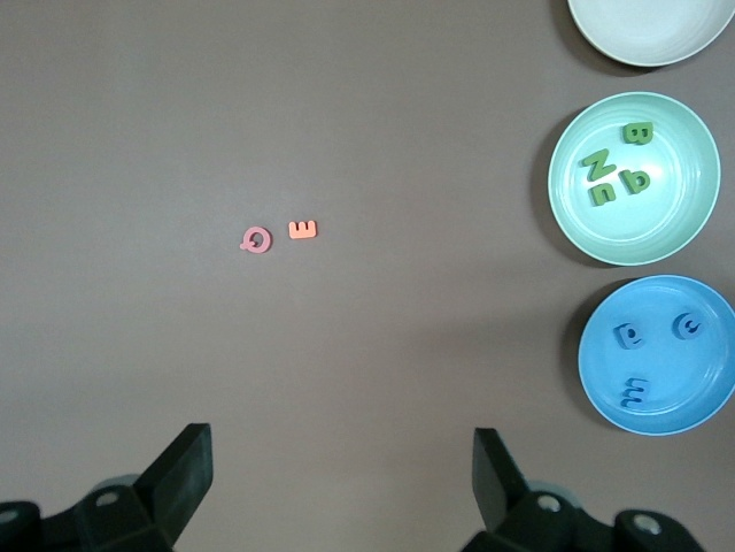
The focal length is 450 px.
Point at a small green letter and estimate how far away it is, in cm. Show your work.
Position in the image: (636, 132)
Edges: (624, 133), (652, 133)
Size in pixels = 652 - 624 = 28 px
True size ≈ 3.4 cm
Depth = focal length · true size / size in pixels = 450 · 3.4 / 28 = 54.6 cm
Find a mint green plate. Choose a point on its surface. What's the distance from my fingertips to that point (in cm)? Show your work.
Where the fingertips would meet: at (343, 449), depth ≈ 16.4 cm
Mint green plate: at (634, 171), depth ≈ 53.2 cm
Ahead = object depth - fingertip depth = 53.2 - 16.4 = 36.8 cm
Right of the fingertips ≈ 32.8 cm
Down from the fingertips ≈ -19.3 cm
Distance = √(ahead² + right² + down²) = √(36.8² + 32.8² + (-19.3)²) = 52.9 cm
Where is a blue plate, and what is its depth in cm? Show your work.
Position in the image: (657, 362)
Edges: (656, 276), (656, 435)
Size in pixels = 435 - 276 = 159 px
True size ≈ 19.7 cm
Depth = focal length · true size / size in pixels = 450 · 19.7 / 159 = 55.8 cm
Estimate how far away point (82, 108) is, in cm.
54.2
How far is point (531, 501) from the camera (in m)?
0.106
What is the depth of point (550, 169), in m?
0.512
